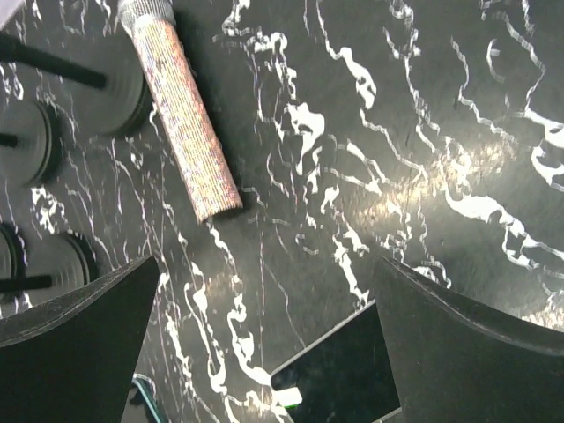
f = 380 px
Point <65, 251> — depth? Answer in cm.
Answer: ~41.8 centimetres
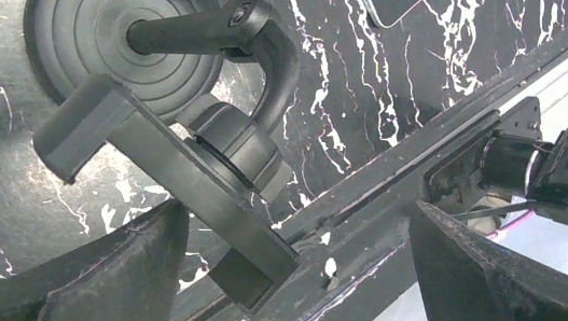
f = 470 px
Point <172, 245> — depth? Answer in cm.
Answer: ~13.7 centimetres
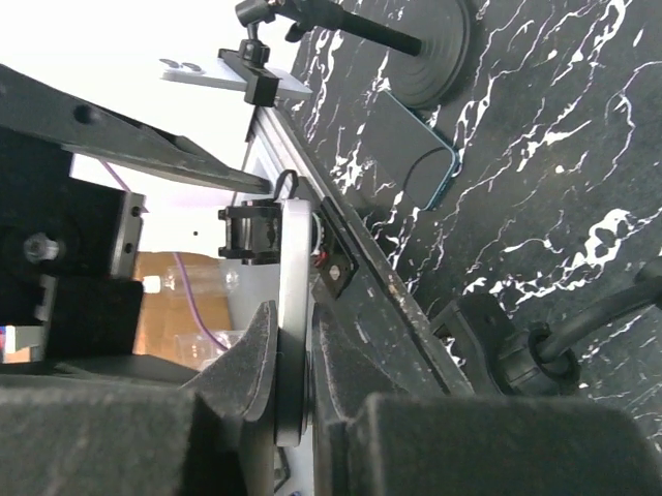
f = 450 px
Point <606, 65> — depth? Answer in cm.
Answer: ~32.7 centimetres
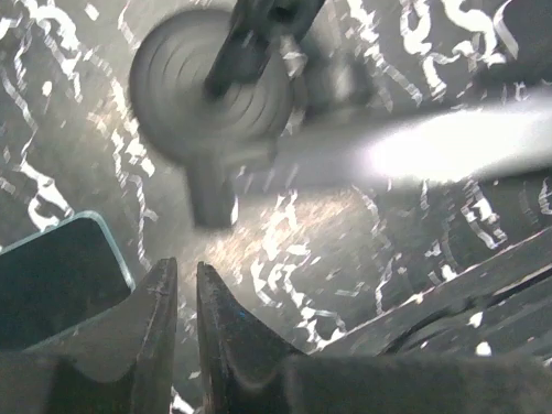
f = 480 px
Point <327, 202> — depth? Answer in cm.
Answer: ~36.5 centimetres
